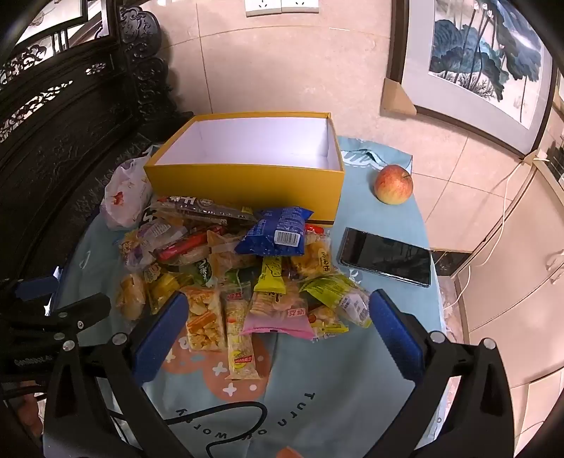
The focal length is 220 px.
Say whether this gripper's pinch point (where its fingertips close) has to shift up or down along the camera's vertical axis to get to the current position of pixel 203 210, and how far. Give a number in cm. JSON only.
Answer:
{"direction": "up", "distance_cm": 6.6}

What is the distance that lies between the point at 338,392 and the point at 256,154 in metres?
0.510

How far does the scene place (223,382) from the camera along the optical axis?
8.52 inches

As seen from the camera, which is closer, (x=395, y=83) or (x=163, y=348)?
(x=163, y=348)

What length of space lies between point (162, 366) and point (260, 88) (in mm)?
626

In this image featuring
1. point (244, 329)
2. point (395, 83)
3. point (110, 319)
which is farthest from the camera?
point (395, 83)

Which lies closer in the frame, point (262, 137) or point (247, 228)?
point (247, 228)

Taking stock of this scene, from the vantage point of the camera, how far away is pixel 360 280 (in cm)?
30.3

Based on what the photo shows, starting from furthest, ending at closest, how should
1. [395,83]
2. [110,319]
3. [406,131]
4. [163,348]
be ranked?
[406,131]
[395,83]
[110,319]
[163,348]

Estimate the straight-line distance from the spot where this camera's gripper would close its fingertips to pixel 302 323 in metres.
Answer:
0.123

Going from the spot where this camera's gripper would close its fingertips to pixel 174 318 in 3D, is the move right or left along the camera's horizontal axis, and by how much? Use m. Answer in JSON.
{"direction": "left", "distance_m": 0.051}

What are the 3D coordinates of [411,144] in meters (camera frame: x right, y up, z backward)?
(0.390, 0.257, -0.525)

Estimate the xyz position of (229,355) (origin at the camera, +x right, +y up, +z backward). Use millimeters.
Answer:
(-61, -147, -222)

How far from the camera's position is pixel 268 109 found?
52.9 centimetres

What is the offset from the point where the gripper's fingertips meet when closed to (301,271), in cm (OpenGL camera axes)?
(2.6, -1.5, -14.6)

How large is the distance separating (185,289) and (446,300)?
133.9 centimetres

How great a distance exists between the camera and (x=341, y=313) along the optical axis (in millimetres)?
240

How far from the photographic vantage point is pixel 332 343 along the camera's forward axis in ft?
0.809

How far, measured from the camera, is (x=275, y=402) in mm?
200

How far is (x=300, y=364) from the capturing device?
23.2cm

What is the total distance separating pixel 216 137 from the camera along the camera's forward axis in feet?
1.592

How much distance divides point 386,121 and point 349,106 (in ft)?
0.370

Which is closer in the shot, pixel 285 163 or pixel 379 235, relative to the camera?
pixel 379 235

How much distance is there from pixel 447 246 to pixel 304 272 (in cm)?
98.6

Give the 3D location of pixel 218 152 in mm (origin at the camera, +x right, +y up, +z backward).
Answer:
(-163, 204, -521)

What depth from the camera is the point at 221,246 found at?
0.280 metres

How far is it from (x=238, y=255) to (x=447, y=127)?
66.0 cm
